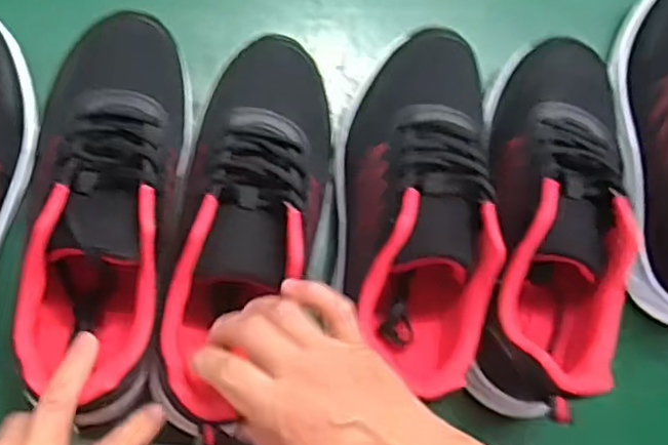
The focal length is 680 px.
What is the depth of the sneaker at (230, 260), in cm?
44.1
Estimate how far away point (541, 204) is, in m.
0.416
